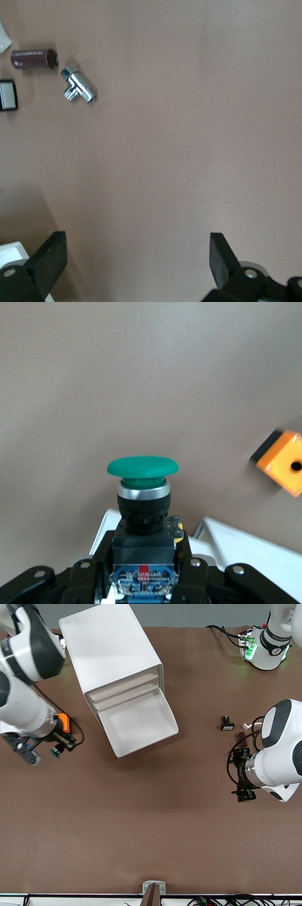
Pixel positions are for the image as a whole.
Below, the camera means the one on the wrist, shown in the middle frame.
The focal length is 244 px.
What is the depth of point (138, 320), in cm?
37.7
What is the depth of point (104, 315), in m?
0.372
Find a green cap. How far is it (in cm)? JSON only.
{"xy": [142, 467], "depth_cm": 13.7}
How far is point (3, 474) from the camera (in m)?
0.428
